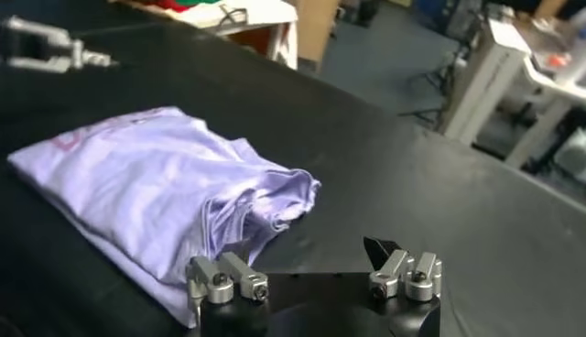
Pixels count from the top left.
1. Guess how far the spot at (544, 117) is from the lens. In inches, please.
48 in.
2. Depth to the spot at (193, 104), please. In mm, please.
511 mm.
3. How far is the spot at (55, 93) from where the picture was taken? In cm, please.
46 cm.
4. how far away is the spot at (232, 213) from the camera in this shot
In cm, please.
31 cm.
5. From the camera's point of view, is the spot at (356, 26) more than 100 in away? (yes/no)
Yes.
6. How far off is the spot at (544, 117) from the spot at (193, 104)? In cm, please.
139 cm.
